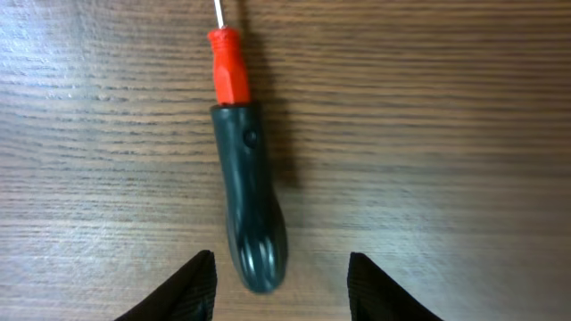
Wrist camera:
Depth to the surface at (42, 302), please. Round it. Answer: The depth is 13 cm.
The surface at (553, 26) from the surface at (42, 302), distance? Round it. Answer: Somewhere around 25 cm.
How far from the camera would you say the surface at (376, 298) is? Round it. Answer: The depth is 7 cm.
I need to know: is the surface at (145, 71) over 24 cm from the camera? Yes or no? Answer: No.
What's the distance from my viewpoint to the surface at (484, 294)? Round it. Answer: The camera is 14 cm from the surface at (484, 294).
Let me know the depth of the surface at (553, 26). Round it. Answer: It's 11 cm away.
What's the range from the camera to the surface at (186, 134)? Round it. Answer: Its depth is about 11 cm.
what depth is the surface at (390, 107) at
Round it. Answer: Close to 11 cm.
